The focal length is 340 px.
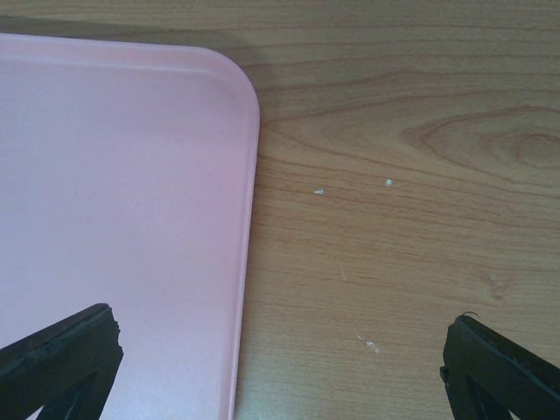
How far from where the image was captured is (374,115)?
0.17 m

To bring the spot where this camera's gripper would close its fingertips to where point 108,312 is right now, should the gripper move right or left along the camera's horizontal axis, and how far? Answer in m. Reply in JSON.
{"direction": "left", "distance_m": 0.045}

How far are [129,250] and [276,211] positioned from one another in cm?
8.1

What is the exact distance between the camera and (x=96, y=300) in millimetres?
183

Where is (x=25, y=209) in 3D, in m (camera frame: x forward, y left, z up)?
(0.183, 0.138, 0.000)

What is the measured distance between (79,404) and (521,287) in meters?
0.19

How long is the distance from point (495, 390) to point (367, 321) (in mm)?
108

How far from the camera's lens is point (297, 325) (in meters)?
0.18

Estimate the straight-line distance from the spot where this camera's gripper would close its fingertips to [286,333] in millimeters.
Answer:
90

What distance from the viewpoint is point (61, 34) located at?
0.597ft

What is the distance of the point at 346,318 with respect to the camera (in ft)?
0.58

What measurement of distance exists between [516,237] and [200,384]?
0.18 meters

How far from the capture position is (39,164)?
182 mm

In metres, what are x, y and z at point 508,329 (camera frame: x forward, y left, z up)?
(0.174, -0.117, -0.062)

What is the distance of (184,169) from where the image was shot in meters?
0.18

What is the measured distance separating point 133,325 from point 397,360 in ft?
0.46

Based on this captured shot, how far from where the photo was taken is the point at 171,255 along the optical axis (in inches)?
7.10

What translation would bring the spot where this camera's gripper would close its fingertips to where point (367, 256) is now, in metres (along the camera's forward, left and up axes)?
(0.081, -0.044, 0.009)

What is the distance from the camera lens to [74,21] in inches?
7.14

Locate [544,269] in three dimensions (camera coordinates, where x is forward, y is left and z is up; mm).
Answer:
(172, -134, -30)

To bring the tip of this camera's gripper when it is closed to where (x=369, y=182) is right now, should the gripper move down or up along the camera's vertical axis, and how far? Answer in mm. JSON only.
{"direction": "up", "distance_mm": 48}

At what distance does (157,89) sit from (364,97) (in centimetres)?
10.7
